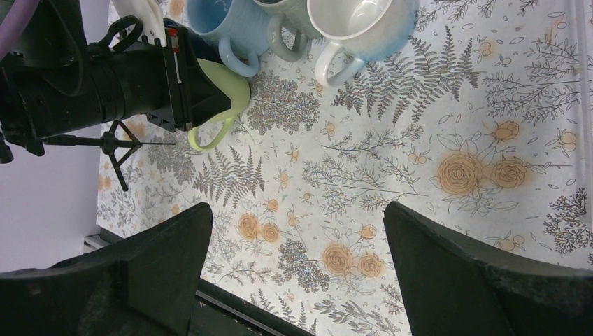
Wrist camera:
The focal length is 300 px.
A tray lid slides in from the camera's right side. Which is hidden last: the white mug at pixel <354, 22> or the green mug at pixel <231, 83>?
the green mug
Which would a vertical shutter slit moving right-to-left across the frame expose first, the white mug at pixel <354, 22> or the light blue mug at pixel <229, 22>?
the white mug
Zoomed in at the bottom of this image and scrolling up, which of the white mug at pixel <354, 22> or the green mug at pixel <231, 83> comes into view first?
the green mug
In the camera image, if the gripper moves a little to the left, is it moving toward or away from the green mug at pixel <231, 83>?
toward
